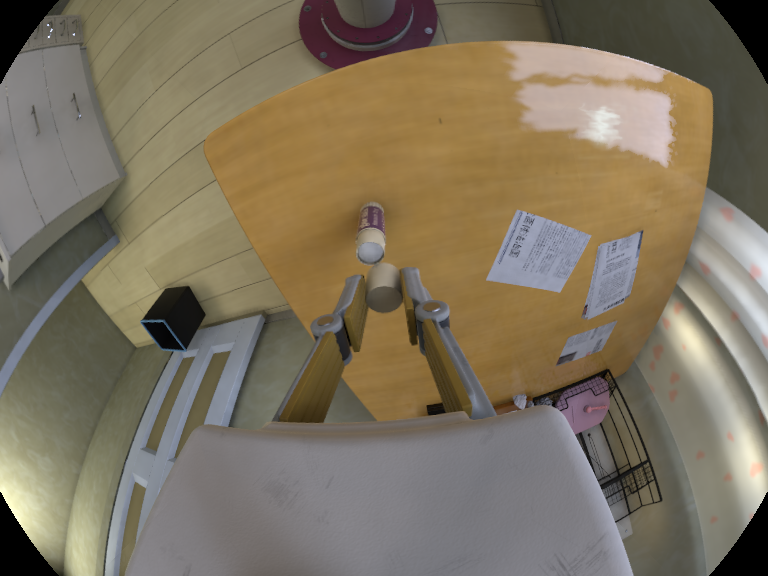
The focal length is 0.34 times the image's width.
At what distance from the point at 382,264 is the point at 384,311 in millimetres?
33

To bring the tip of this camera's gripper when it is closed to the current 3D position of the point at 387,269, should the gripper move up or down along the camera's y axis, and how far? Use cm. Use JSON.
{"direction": "up", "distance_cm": 1.9}

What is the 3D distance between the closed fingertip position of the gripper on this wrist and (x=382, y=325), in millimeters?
208

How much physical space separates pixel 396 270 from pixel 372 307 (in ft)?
0.10

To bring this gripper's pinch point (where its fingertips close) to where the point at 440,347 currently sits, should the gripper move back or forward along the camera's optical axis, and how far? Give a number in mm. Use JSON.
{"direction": "back", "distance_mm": 74}

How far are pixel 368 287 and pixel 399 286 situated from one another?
0.02 metres

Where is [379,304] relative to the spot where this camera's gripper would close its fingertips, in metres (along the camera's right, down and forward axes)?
(-0.003, 0.005, 0.004)

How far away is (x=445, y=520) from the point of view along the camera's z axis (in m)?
0.03

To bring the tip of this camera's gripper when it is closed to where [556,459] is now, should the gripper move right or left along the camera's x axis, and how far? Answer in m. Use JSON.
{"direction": "right", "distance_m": 0.031}

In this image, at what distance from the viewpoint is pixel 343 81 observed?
0.18 metres

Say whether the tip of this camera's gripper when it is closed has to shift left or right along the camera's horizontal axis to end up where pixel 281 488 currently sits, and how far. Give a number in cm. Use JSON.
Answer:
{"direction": "left", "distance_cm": 1.9}

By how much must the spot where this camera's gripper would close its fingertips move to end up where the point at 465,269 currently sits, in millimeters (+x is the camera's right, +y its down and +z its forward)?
(102, -30, 144)

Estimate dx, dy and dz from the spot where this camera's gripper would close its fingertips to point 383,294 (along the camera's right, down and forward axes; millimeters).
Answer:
(0, -2, -2)

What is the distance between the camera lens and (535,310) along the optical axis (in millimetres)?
366

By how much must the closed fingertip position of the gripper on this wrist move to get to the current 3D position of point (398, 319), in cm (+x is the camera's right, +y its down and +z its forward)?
(2.1, 3.8, 19.5)

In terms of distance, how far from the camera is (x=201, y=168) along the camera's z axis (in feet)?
2.90

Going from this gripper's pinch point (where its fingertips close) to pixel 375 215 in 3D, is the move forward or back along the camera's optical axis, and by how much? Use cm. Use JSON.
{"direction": "forward", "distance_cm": 5.8}

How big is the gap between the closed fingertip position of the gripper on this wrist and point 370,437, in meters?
0.13

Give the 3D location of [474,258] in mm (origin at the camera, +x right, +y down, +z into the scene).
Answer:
(111, -36, 306)

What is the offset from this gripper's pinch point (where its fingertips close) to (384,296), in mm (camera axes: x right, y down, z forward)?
(1, -1, -1)
